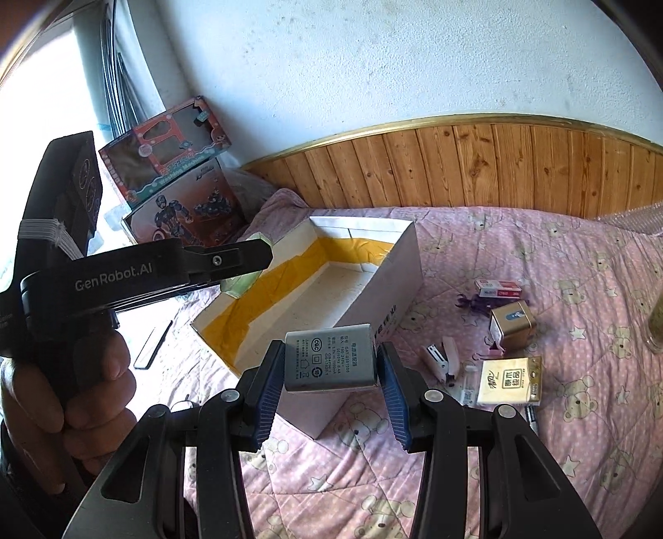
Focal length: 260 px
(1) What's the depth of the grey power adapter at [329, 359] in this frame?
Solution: 11.2 cm
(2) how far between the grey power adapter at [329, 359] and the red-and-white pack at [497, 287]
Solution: 31.6 cm
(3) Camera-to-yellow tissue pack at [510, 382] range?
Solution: 20.8 cm
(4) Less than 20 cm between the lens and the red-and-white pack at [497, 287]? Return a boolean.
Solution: false
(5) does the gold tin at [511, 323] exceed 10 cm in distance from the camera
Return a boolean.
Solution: true
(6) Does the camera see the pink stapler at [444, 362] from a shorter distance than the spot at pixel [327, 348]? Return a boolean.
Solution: false
